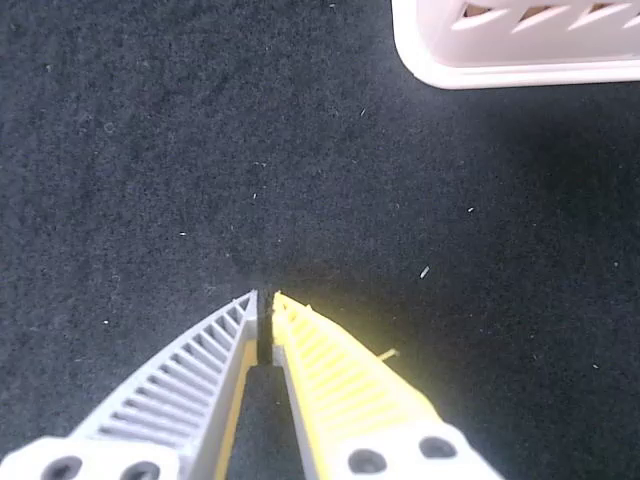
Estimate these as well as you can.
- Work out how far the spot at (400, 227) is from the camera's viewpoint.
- 160 millimeters
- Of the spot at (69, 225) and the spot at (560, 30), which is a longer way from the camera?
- the spot at (69, 225)
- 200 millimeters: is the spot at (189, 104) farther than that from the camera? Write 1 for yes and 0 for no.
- 0
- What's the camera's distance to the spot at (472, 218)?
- 159 millimeters
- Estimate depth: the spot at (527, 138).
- 162 millimeters
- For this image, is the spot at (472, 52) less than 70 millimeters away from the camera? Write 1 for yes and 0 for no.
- 0
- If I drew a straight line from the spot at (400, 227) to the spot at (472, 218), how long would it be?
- 25 millimeters
